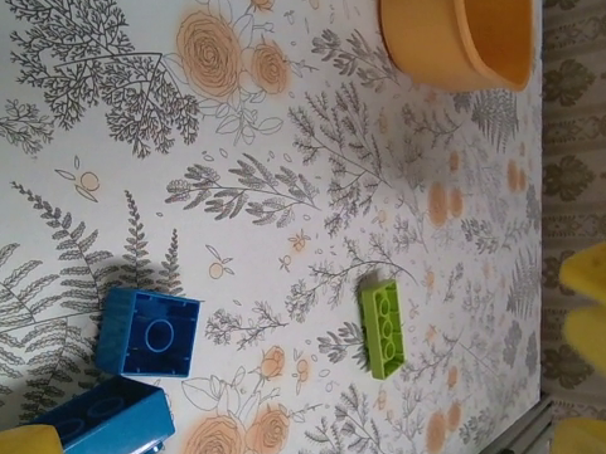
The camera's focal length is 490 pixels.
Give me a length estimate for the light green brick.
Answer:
Lengthwise, the light green brick comes in at around 7.0 cm.
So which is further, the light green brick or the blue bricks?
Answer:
Between the light green brick and the blue bricks, the greater distance from the camera belongs to the light green brick.
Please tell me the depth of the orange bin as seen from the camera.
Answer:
The orange bin sits 31.4 cm from the camera.
